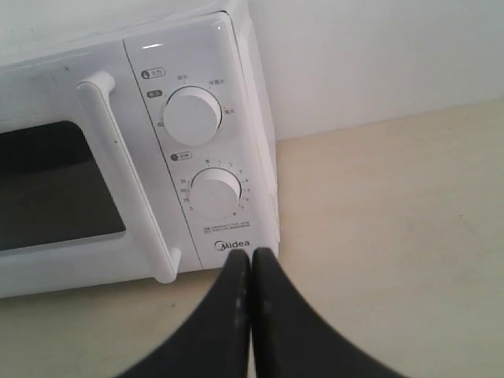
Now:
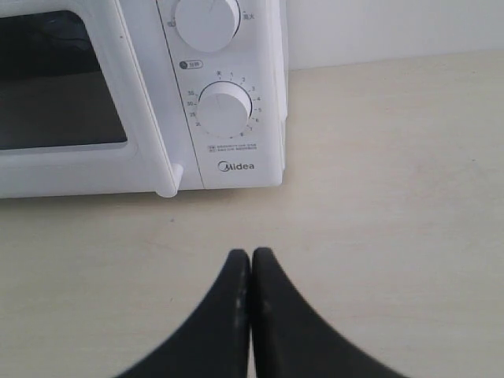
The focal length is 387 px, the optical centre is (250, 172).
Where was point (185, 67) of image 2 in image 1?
[176, 159]
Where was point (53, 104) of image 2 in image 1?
[53, 202]
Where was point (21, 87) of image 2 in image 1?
[24, 189]
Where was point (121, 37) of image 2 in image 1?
[115, 141]
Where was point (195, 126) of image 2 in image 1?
[189, 210]
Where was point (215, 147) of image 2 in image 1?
[210, 228]
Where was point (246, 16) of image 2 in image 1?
[226, 112]
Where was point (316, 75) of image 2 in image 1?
[303, 145]
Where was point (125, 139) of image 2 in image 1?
[123, 229]
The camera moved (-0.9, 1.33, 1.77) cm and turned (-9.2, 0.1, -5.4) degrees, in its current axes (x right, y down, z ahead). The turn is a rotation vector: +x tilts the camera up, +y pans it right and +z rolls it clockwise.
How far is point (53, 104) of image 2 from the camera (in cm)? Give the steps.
In image 1: (53, 202)
Lens distortion: small
With the camera's turn undone = (53, 202) rotated by (9.2, -0.1, 5.4) degrees = (52, 121)
Shift in y = 121 - 104 = 17 px
Pixels from centre = 121 - 172 = -51 px
Depth = (focal length × move down - pixels from centre × move ahead) / shift = (387 × 1.33 - (-51) × 1.77) / 17 = (514.71 - (-90.27)) / 17 = 604.98 / 17 = 35.6 cm
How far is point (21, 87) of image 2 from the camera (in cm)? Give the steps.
In image 1: (24, 189)
Lens distortion: small
With the camera's turn undone = (24, 189) rotated by (9.2, -0.1, 5.4) degrees = (23, 105)
Shift in y = 105 - 87 = 18 px
Pixels from centre = 105 - 172 = -67 px
Depth = (focal length × move down - pixels from centre × move ahead) / shift = (387 × 1.33 - (-67) × 1.77) / 18 = (514.71 - (-118.59)) / 18 = 633.3 / 18 = 35.2 cm
